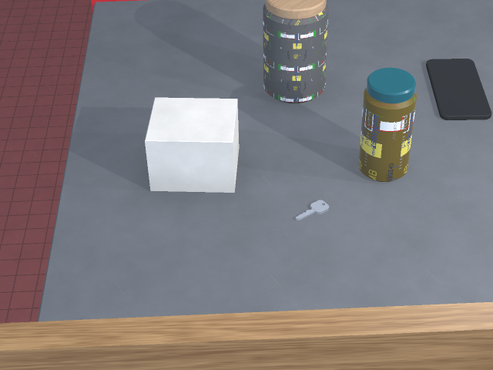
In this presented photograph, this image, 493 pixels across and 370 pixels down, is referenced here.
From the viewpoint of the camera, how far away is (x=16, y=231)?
7.940 feet

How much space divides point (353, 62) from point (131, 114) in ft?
1.10

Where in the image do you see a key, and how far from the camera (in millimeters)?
(315, 208), 1081 millimeters

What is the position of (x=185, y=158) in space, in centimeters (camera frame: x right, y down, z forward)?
(-7.3, -3.2, 108.0)

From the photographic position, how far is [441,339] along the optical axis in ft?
1.66

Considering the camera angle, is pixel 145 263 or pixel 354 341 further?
pixel 145 263

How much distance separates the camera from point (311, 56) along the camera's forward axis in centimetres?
120.3

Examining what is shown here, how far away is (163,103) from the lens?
1.12 metres

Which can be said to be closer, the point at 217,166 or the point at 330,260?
the point at 330,260

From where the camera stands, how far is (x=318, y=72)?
122.8cm

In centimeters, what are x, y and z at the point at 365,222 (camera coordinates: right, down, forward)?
(14.0, 4.4, 106.6)

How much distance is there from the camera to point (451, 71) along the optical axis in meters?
1.29

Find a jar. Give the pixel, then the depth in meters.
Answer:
(387,124), 1.057 meters

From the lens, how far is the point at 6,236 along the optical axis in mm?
2407

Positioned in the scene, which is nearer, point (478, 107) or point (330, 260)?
point (330, 260)

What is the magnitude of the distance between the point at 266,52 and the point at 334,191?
0.23m

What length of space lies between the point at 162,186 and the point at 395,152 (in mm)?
285

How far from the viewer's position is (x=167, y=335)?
1.649ft

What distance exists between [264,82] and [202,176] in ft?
0.74
